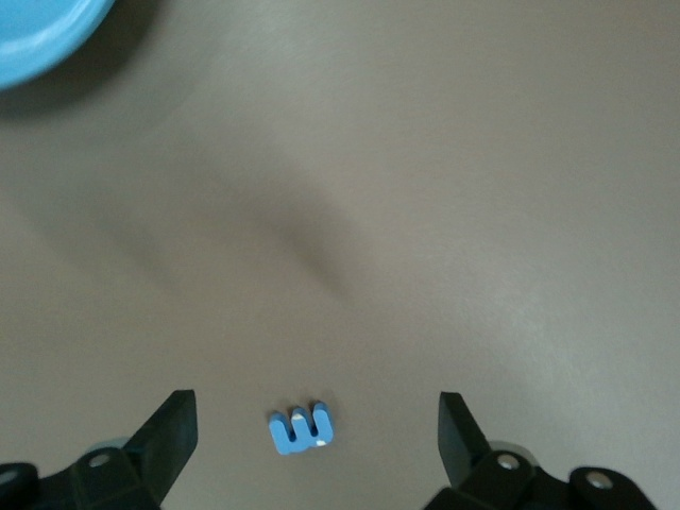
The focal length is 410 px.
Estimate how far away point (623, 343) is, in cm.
23.9
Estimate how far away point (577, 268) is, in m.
0.232
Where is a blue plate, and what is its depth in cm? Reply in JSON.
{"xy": [40, 31], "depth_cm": 20.9}
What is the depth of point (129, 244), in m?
0.236
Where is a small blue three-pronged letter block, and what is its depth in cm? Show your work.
Pixel: (308, 435)
Opposite edges: (272, 436), (332, 422)
Span in pixels = √((332 − 272)² + (436 − 422)²) = 62 px
Actual span ≈ 3.8 cm
Distance = focal length × actual span / span in pixels = 410 × 3.8 / 62 = 25.1 cm
